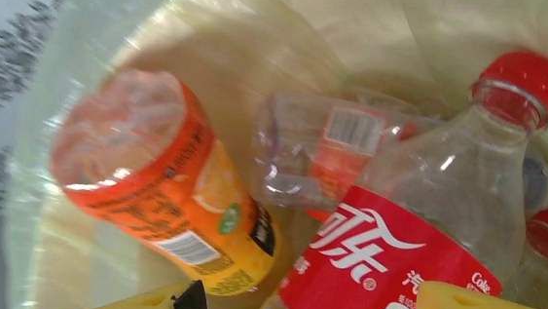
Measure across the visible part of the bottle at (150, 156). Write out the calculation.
Real size ≈ 14.1 cm
Endpoints: (74, 107), (284, 245)
Size in pixels = √((284 - 74)² + (245 - 107)²) = 251 px
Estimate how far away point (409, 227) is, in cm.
12.7
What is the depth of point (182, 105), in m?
0.150
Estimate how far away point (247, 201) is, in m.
0.206
